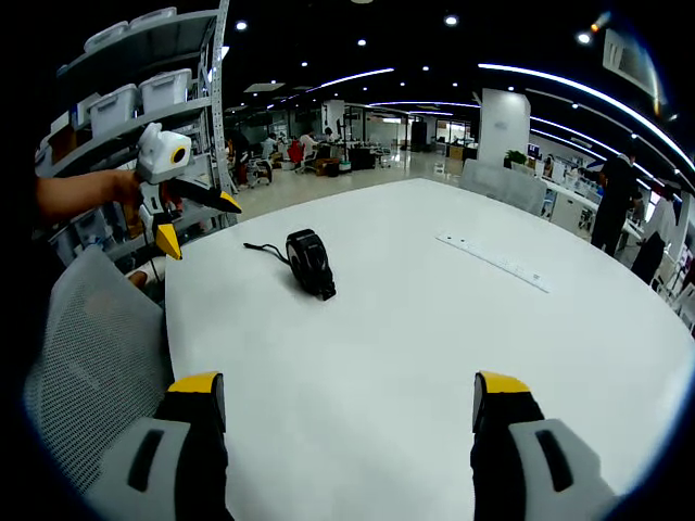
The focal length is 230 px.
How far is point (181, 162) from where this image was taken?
0.235 m

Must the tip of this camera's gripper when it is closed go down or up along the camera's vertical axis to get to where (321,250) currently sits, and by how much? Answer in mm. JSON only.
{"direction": "up", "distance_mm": 90}

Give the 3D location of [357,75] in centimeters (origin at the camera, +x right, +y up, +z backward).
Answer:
(14.9, 446.4, -388.4)

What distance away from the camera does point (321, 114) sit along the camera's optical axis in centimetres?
513.6

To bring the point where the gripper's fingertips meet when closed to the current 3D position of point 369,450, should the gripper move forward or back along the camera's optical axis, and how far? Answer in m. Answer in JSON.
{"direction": "forward", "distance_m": 0.039}

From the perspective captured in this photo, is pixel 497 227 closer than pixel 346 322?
No

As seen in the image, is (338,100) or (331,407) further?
(338,100)

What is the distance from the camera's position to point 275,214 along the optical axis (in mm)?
671

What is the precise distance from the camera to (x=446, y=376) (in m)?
0.229

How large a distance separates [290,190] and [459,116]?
4640 millimetres

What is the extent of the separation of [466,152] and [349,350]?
5.679 metres

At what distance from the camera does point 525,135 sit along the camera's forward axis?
9.769ft

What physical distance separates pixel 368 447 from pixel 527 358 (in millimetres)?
237

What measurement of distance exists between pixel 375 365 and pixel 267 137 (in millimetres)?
6170

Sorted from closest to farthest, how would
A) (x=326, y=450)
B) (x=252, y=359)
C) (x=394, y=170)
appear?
(x=326, y=450), (x=252, y=359), (x=394, y=170)

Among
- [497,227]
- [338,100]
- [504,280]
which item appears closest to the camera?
[504,280]

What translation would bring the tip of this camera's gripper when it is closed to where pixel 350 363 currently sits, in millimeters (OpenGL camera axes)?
(-5, -48, -127)

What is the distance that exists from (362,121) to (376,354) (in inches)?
238.06

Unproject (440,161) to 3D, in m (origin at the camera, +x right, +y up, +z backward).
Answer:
(2.018, 2.451, -4.517)

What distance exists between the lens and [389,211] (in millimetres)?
672

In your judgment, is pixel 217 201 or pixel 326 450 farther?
pixel 217 201

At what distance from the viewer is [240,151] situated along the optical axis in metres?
3.594

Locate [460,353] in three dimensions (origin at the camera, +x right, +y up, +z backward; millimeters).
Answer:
(139, -107, -254)

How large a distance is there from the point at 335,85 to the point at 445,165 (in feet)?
11.598

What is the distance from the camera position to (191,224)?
2.888ft

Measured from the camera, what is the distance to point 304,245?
1.088 ft

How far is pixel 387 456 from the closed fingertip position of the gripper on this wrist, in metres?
0.120
